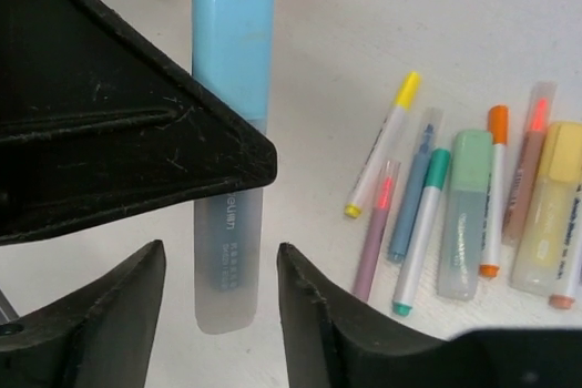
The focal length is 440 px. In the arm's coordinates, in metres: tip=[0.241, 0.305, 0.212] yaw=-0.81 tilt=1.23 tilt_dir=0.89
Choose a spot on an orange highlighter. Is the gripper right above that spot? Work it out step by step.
Orange highlighter: pixel (544, 89)
Going straight down, the gripper lands at: (220, 254)
Error right in the picture ≈ 0.171 m
Error up in the picture ≈ 0.144 m
Picture right, in the arm's axes = (cos(yaw), sin(yaw)) = (cos(-0.81), sin(-0.81)) = (0.689, -0.724)
Picture up, in the arm's axes = (-sin(yaw), cos(yaw)) = (0.724, 0.689)
Move = error right · picture right + error up · picture up = 0.171 · (0.689, -0.724) + 0.144 · (0.724, 0.689) = (0.222, -0.025) m
Target = tip + move = (0.241, 0.305) + (0.222, -0.025) = (0.463, 0.280) m
Distance to move = √(0.222² + (-0.025)²) = 0.223 m
Lined up (within 0.02 m)? 0.223 ≥ 0.02, so no
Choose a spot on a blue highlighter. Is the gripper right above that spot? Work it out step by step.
Blue highlighter: pixel (431, 122)
Going straight down, the gripper lands at: (220, 254)
Error right in the picture ≈ 0.095 m
Error up in the picture ≈ 0.130 m
Picture right, in the arm's axes = (cos(yaw), sin(yaw)) = (cos(-0.81), sin(-0.81)) = (0.689, -0.724)
Picture up, in the arm's axes = (-sin(yaw), cos(yaw)) = (0.724, 0.689)
Move = error right · picture right + error up · picture up = 0.095 · (0.689, -0.724) + 0.130 · (0.724, 0.689) = (0.160, 0.021) m
Target = tip + move = (0.241, 0.305) + (0.160, 0.021) = (0.401, 0.326) m
Distance to move = √(0.160² + 0.021²) = 0.161 m
Lined up (within 0.02 m)? 0.161 ≥ 0.02, so no
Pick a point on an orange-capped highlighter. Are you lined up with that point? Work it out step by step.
Orange-capped highlighter: pixel (498, 121)
Going straight down, the gripper lands at: (220, 254)
Error right in the picture ≈ 0.138 m
Error up in the picture ≈ 0.123 m
Picture right, in the arm's axes = (cos(yaw), sin(yaw)) = (cos(-0.81), sin(-0.81)) = (0.689, -0.724)
Picture up, in the arm's axes = (-sin(yaw), cos(yaw)) = (0.724, 0.689)
Move = error right · picture right + error up · picture up = 0.138 · (0.689, -0.724) + 0.123 · (0.724, 0.689) = (0.184, -0.015) m
Target = tip + move = (0.241, 0.305) + (0.184, -0.015) = (0.425, 0.290) m
Distance to move = √(0.184² + (-0.015)²) = 0.185 m
Lined up (within 0.02 m)? 0.185 ≥ 0.02, so no
